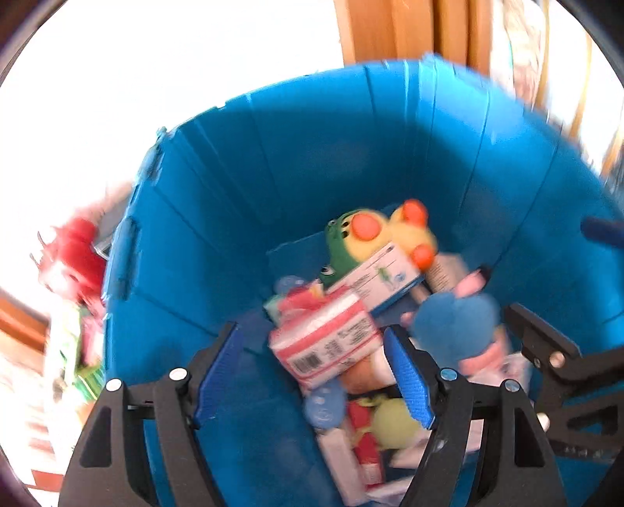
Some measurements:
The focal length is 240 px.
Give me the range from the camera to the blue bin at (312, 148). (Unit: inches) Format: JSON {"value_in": 12.6}
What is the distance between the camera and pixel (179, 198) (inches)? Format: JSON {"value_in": 7.7}
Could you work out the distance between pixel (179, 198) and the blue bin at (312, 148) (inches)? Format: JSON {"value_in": 8.1}
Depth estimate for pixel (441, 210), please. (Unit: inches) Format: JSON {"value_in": 14.3}
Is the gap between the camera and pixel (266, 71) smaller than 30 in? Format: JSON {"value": true}
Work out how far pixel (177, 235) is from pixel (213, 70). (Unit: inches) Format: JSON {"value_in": 17.6}
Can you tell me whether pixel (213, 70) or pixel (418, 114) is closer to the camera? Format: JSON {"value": "pixel (418, 114)"}
